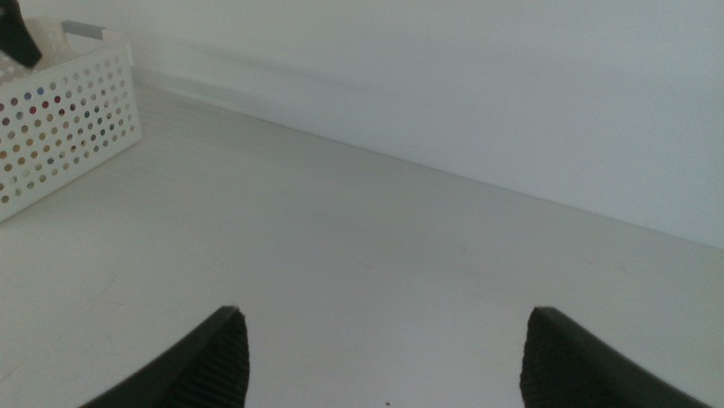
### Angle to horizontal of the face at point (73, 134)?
86°.

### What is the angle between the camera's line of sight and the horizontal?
37°.

